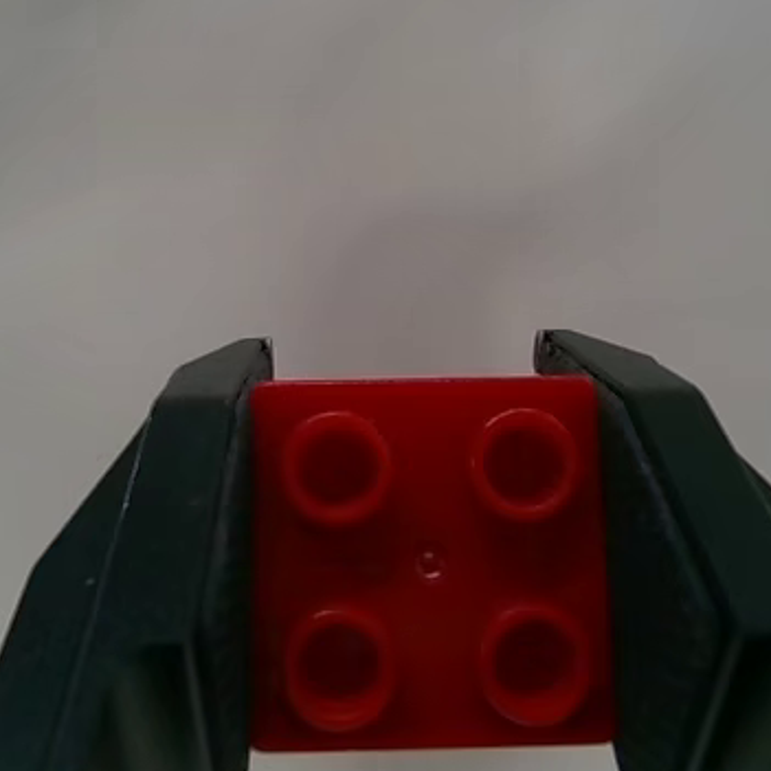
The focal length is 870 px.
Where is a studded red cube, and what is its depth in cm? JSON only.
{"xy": [429, 600], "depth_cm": 7.3}
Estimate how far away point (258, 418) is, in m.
0.08
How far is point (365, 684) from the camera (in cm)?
7.1
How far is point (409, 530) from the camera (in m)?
0.07
